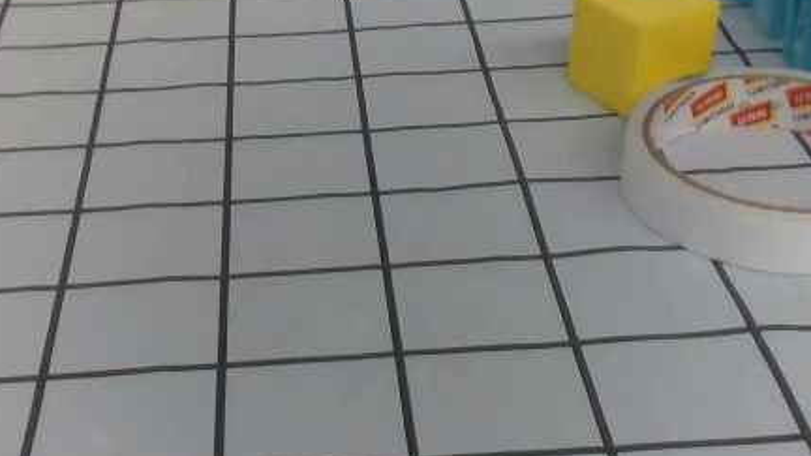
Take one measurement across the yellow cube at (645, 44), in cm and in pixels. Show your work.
True size: about 4.9 cm
Opposite edges: (573, 37), (711, 51)
Apparent size = sqrt((711 - 573)^2 + (51 - 37)^2) = 139 px
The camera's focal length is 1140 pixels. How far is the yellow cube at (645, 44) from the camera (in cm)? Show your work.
Depth = focal length * true size / apparent size = 1140 * 4.9 / 139 = 40.2 cm
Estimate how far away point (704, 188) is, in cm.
34.6
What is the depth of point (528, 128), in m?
0.417
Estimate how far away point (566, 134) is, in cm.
41.2
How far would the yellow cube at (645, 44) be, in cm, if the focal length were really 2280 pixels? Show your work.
Depth = focal length * true size / apparent size = 2280 * 4.9 / 139 = 80.4 cm
